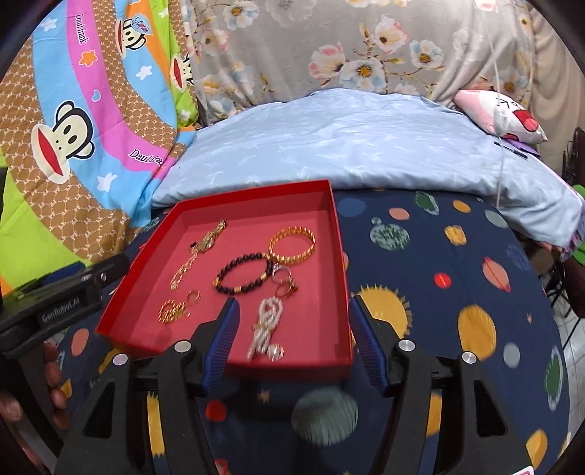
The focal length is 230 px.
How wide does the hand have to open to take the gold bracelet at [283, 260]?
5.7 centimetres.

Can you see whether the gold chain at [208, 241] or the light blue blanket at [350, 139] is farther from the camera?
The light blue blanket.

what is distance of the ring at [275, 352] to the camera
17.6 centimetres.

